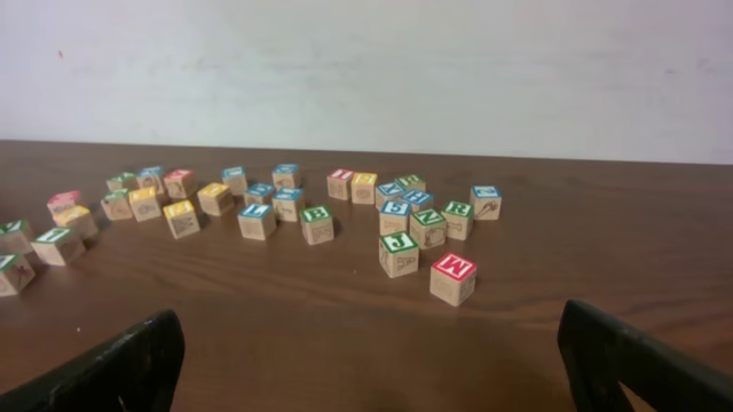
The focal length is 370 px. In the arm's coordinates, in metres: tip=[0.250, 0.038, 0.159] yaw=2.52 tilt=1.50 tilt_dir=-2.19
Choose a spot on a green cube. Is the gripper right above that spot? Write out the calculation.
Green cube: at (397, 252)
Where the gripper would land: below the picture
Offset right in the picture ≈ 0.024 m
Offset up in the picture ≈ 0.217 m
Picture right, in the arm's axes = (cos(yaw), sin(yaw)) = (cos(2.52), sin(2.52)) = (-0.813, 0.582)
Picture up, in the arm's axes = (-sin(yaw), cos(yaw)) = (-0.582, -0.813)
Move = offset right * picture right + offset up * picture up = 0.024 * (-0.813, 0.582) + 0.217 * (-0.582, -0.813) = (-0.146, -0.162) m
Goal = tip + move = (0.250, 0.038) + (-0.146, -0.162) = (0.104, -0.124) m
Distance to move = sqrt((-0.146)^2 + (-0.162)^2) = 0.218 m
Lined up (within 0.02 m)? 0.218 >= 0.02, so no
